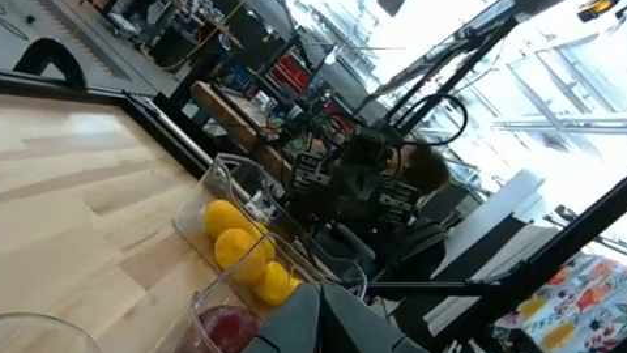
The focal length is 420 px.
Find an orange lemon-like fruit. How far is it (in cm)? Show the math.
Location: (235, 241)
Edges: (219, 235), (261, 276)
Size in the image = √((261 − 219)² + (276 − 235)²) = 59 px
Physical size ≈ 7.6 cm
Distance = focal length × physical size ÷ size in the image = 420 × 7.6 ÷ 59 = 54.1 cm
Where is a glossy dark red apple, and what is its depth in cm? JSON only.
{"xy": [230, 323], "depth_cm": 33.2}
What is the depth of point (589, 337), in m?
2.525
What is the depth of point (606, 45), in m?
3.378
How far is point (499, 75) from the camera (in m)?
4.784
